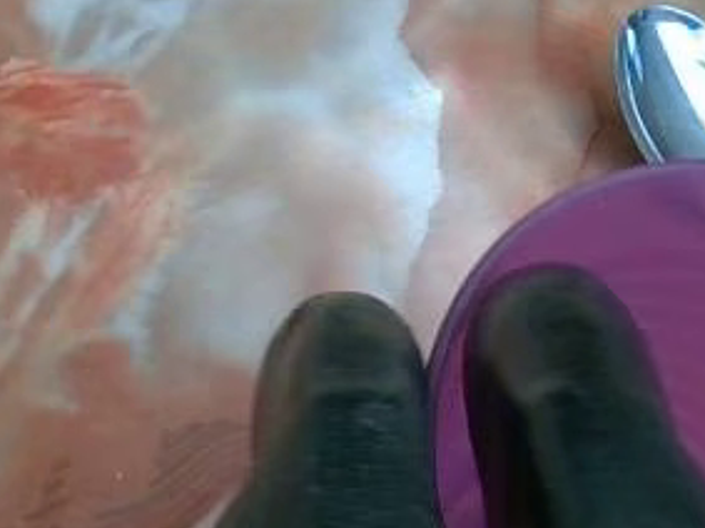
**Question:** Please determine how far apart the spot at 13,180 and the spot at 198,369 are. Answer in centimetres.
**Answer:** 6.0 centimetres

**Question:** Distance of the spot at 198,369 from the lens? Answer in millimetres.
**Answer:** 190 millimetres

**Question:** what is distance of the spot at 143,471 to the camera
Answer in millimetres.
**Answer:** 177 millimetres

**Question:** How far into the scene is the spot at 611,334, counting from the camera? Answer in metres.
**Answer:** 0.090 metres

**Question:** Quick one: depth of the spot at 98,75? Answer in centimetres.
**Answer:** 23.1 centimetres

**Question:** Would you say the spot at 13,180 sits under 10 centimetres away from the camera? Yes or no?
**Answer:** No

